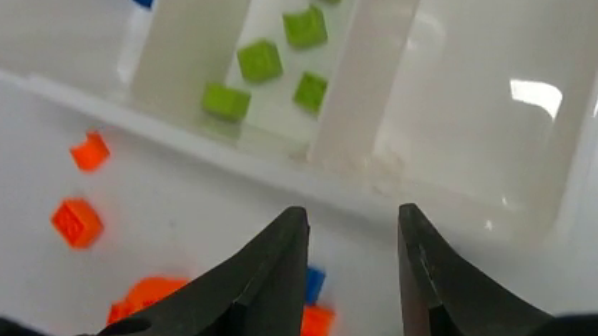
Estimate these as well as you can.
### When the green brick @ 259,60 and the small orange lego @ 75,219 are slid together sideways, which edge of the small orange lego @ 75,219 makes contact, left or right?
Right.

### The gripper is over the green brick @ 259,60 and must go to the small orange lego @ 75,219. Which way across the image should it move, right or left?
Left.

